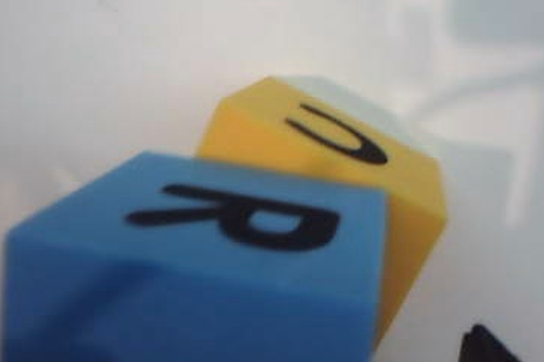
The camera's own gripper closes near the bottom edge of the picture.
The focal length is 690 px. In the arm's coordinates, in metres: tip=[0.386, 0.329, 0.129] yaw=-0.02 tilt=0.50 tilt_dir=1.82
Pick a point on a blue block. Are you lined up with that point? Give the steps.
Blue block: at (191, 300)
Spot straight below the gripper: (207, 350)
Gap right in the image: about 0.000 m
Gap up in the image: about 0.010 m
Image right, in the arm's axes = (cos(yaw), sin(yaw)) = (cos(-0.02), sin(-0.02)) = (1.000, -0.020)
Image up, in the arm's axes = (-sin(yaw), cos(yaw)) = (0.020, 1.000)
Move = gap right * image right + gap up * image up = 0.000 * (1.000, -0.020) + 0.010 * (0.020, 1.000) = (0.000, 0.010) m
Goal = tip + move = (0.386, 0.329) + (0.000, 0.010) = (0.386, 0.339) m
Distance to move = sqrt(0.000^2 + 0.010^2) = 0.010 m
Lined up (within 0.02 m)? 0.010 < 0.02, so yes
